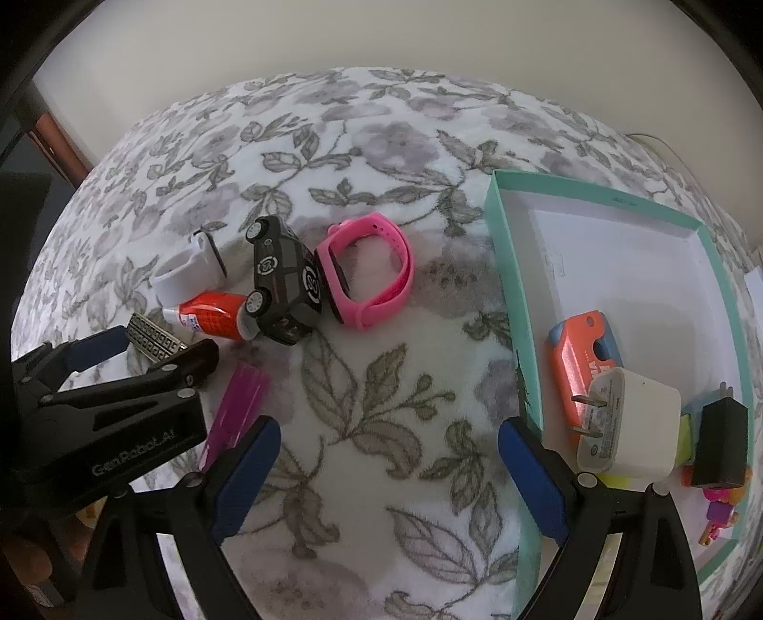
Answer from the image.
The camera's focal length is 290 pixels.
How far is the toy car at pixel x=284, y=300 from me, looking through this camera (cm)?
12.2 cm.
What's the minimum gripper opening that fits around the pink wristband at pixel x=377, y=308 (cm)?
4.6 cm.
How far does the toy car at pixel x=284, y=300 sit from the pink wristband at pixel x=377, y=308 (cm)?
4.2 cm.
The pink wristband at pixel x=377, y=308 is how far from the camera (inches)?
5.3 in.
